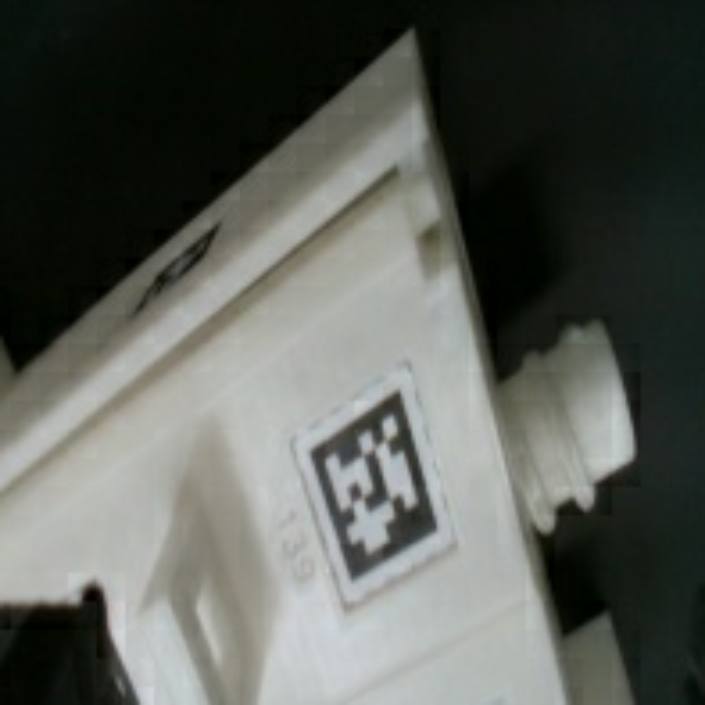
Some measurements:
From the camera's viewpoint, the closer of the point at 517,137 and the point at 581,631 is the point at 517,137.
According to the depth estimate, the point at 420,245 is 0.10 m from the camera.
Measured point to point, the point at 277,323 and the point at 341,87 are 0.06 m apart.
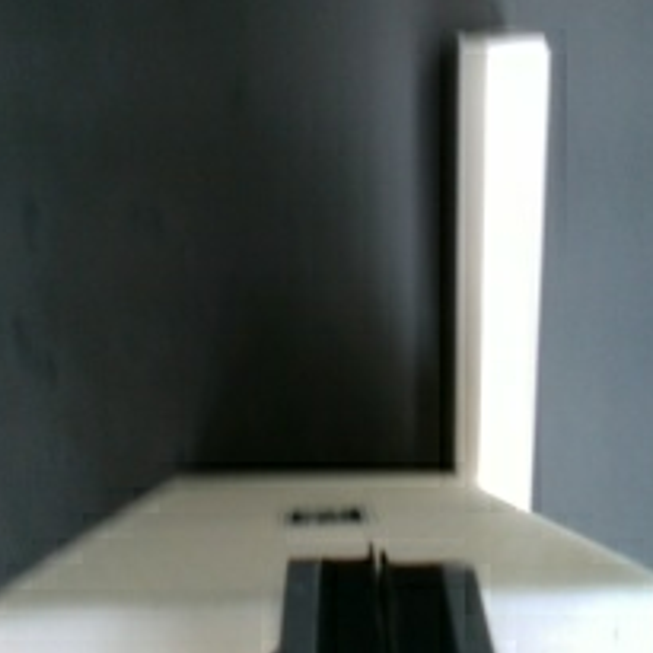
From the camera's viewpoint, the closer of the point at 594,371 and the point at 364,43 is the point at 364,43.
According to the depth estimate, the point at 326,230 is 0.20 m from the camera.
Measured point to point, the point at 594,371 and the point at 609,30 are 0.08 m apart.
